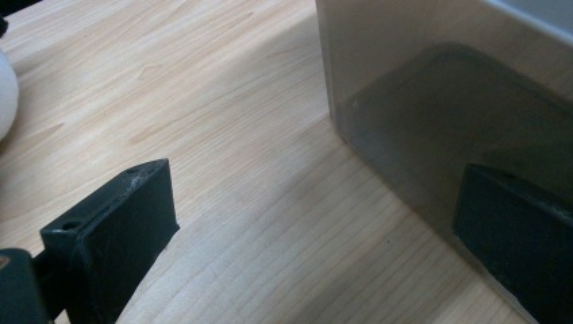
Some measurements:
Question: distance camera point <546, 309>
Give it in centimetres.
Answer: Depth: 6.3 centimetres.

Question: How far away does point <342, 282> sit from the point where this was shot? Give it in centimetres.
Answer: About 14.1 centimetres.

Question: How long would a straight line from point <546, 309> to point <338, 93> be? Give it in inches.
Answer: Looks like 4.6 inches.

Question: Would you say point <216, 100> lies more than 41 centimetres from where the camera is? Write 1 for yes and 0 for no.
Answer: 0

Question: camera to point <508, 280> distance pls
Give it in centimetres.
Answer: About 7.1 centimetres from the camera.

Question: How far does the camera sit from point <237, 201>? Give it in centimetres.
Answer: Around 16.9 centimetres.

